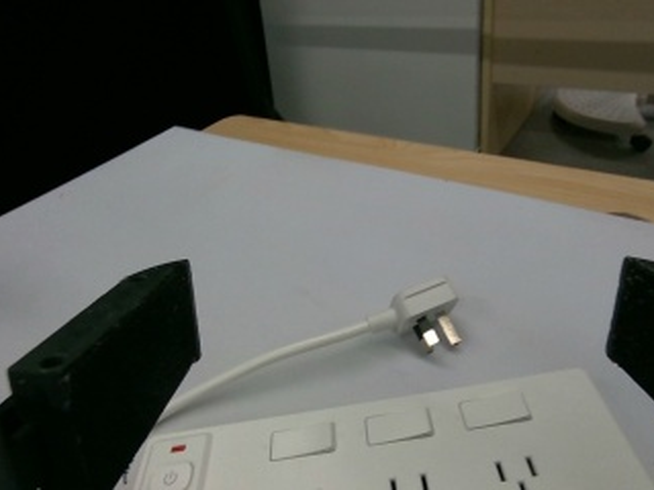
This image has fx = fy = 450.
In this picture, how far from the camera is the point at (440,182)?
The camera is 39.5 cm from the point at (440,182).
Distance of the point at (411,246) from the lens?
Around 33.4 cm.
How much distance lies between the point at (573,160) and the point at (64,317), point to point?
It comes to 152.6 cm.
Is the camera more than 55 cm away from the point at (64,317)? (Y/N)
N.
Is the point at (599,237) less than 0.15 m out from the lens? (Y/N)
N.
